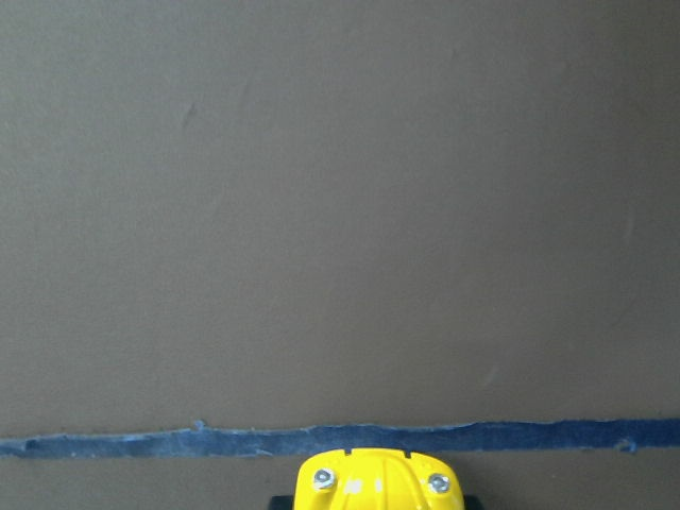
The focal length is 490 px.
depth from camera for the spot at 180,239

166 mm, roughly.

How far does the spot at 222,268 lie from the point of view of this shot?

Close to 166 mm.

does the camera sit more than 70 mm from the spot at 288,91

Yes

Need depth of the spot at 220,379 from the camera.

About 165 mm.

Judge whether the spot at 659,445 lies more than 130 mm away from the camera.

Yes

